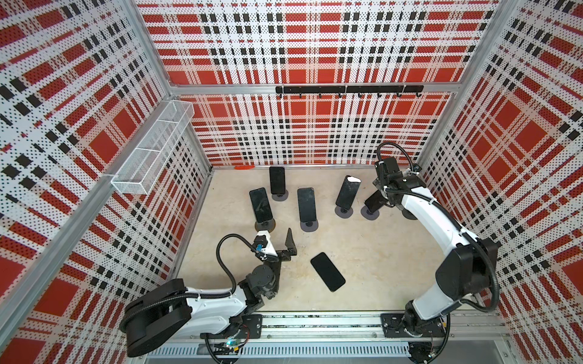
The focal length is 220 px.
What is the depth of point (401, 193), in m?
0.586
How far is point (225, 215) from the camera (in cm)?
104.6
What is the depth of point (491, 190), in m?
0.793
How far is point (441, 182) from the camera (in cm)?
107.8
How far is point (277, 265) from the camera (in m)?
0.682
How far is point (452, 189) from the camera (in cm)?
100.5
